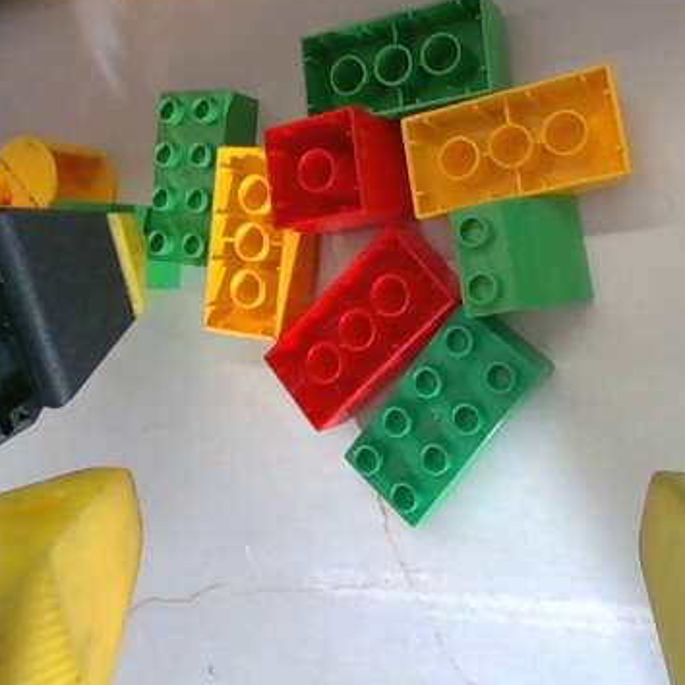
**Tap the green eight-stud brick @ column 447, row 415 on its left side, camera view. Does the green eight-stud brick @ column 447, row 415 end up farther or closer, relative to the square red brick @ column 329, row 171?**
farther

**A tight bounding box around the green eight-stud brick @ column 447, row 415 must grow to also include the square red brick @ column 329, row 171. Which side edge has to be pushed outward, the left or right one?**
left

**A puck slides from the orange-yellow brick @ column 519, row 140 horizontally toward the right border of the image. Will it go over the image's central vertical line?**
no

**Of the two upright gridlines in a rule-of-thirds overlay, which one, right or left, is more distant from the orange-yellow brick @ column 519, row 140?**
left

